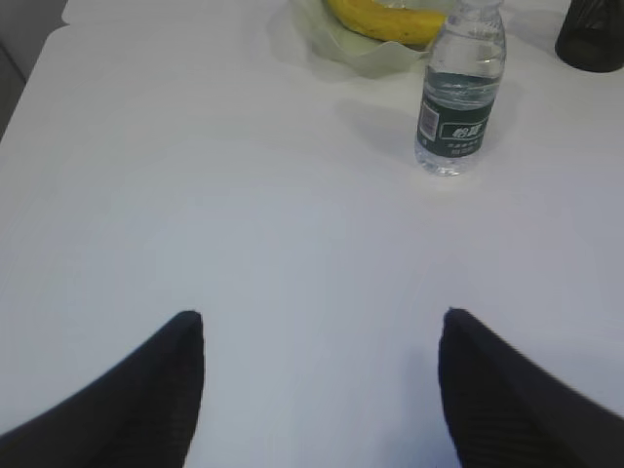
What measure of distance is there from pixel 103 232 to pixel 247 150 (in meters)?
0.158

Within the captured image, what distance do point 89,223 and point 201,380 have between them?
0.376 metres

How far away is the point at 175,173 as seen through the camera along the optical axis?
1.572ft

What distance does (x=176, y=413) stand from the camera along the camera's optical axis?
3.93 inches

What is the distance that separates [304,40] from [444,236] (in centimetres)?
32.6

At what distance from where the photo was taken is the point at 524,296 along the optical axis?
37.9 cm

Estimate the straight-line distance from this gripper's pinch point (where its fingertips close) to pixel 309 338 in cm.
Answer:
25.7

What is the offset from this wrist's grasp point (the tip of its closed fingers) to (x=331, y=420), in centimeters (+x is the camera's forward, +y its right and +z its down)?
(21.2, 1.1, 10.8)

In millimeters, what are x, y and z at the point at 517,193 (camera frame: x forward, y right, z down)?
(440, 187, -23)

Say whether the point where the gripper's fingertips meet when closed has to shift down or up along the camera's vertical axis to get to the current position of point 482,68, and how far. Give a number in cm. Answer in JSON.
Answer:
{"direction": "up", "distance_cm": 14.7}

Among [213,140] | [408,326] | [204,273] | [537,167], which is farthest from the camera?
[213,140]

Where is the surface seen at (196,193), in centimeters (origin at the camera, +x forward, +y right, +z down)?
(46.3, -11.2, -2.4)

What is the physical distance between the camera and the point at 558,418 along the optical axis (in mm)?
73

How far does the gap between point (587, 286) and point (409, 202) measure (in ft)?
0.511

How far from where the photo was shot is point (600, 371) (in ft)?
1.108

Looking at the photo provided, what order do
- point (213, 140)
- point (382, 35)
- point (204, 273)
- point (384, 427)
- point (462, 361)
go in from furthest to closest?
point (382, 35) > point (213, 140) > point (204, 273) > point (384, 427) > point (462, 361)

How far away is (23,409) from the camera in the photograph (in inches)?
13.65

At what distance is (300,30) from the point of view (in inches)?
24.06

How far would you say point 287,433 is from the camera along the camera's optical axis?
12.91 inches

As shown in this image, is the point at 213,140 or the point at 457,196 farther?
the point at 213,140

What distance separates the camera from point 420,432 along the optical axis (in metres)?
0.323

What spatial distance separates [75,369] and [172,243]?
0.124 meters

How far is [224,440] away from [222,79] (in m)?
0.396

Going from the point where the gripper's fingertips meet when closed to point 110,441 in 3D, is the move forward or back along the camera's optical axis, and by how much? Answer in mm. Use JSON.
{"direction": "back", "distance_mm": 51}

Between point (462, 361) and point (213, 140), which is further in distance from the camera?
point (213, 140)

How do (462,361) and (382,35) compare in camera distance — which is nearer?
(462,361)

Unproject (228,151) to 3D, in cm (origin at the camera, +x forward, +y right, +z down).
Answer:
(49.4, -8.6, -6.9)
